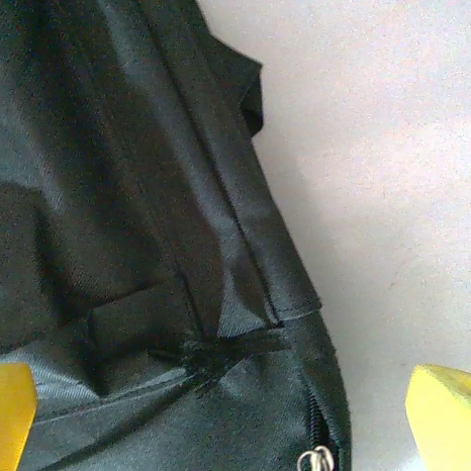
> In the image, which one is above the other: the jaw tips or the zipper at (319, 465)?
The jaw tips appear above the zipper at (319, 465) in the image.
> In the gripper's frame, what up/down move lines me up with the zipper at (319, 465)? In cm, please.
It's 8.2 cm down.
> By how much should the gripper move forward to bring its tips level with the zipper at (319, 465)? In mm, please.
35 mm or so.
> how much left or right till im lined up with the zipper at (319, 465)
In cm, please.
It's 4.1 cm to the right.
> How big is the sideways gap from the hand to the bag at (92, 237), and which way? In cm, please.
It's 5.7 cm to the left.
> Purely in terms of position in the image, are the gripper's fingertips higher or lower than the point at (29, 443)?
The gripper's fingertips are higher in the image.
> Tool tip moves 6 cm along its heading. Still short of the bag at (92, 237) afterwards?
Yes
